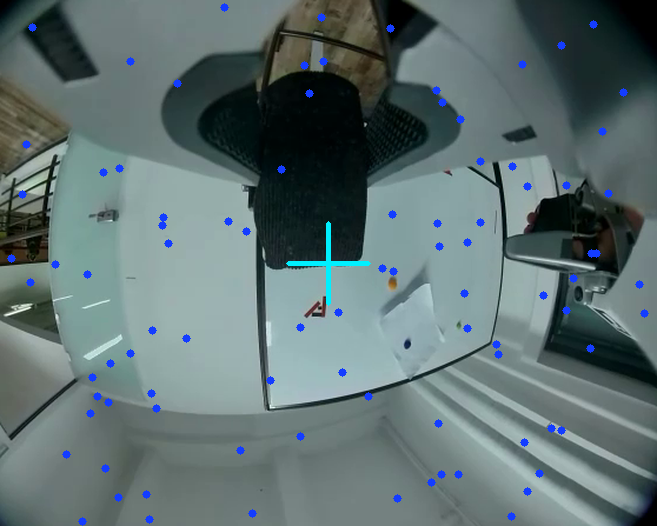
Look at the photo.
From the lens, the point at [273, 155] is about 8.3 cm away.
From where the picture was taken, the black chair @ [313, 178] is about 8.7 cm away.
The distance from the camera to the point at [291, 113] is 8.6 cm.
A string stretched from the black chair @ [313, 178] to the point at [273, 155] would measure 2.4 cm.
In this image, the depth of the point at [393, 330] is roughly 52.6 cm.
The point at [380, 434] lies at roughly 156.4 cm from the camera.
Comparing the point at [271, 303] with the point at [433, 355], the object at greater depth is the point at [433, 355].
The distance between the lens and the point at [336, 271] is 46.5 cm.
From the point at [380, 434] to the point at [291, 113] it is 267.8 cm.
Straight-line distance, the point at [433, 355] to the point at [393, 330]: 28.3 cm.
